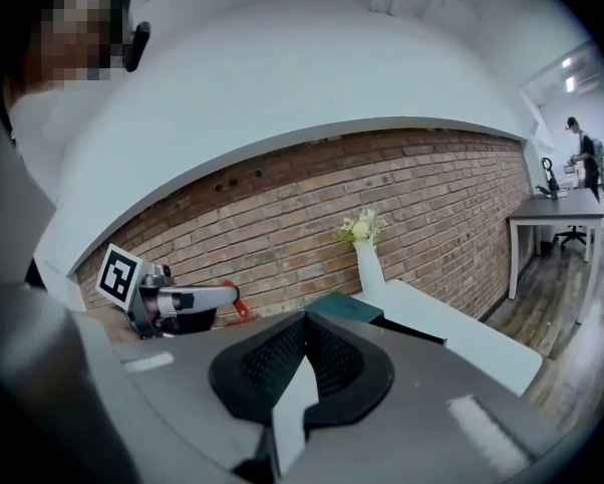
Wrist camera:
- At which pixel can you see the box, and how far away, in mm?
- [340, 306], 458 mm
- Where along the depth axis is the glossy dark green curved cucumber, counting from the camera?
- Not in frame
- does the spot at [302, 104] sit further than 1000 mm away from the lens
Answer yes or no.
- No
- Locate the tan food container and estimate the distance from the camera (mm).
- Not found
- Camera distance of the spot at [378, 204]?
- 609 mm
